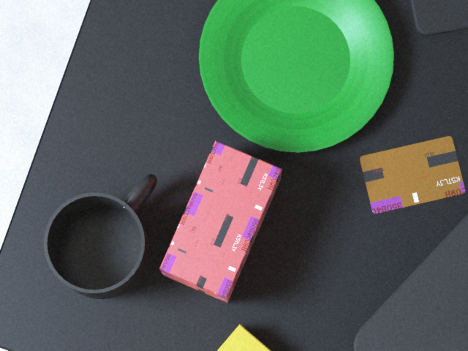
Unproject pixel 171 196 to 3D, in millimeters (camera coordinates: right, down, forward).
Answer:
(-56, 19, 1519)

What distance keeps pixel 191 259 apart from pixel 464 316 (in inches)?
9.98

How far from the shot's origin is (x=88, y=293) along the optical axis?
1437 mm

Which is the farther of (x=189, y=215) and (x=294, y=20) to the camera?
(x=294, y=20)

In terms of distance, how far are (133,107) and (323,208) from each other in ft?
0.64

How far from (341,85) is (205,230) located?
0.652ft

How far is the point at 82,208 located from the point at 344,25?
290 millimetres

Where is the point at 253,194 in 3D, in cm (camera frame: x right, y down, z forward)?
(1.7, 1.7, 144.3)

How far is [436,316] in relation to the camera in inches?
58.80

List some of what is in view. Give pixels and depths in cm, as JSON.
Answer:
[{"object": "plate", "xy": [296, 69], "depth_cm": 153.0}, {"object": "box", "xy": [221, 221], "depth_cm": 144.0}]

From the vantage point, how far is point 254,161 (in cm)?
144.7

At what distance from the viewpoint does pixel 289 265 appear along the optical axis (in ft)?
4.96

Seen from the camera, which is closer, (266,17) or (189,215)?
(189,215)

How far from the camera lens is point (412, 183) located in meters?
1.52

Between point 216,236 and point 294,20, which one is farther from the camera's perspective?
point 294,20

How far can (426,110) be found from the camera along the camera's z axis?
1.53m

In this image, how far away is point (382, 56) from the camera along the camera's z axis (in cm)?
151.8

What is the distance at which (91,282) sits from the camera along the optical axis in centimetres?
150.5
